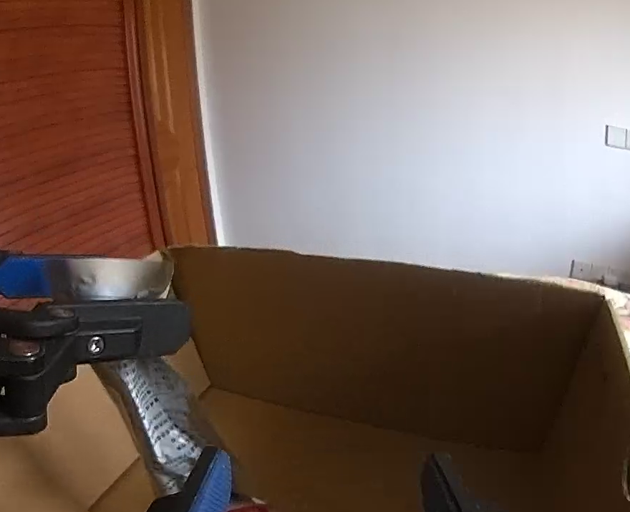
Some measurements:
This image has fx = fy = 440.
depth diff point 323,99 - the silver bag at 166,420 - 70 inches.
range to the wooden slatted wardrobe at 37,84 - 32 inches.
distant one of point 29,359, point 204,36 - Point 204,36.
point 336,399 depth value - 12 inches.
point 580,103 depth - 58 inches.
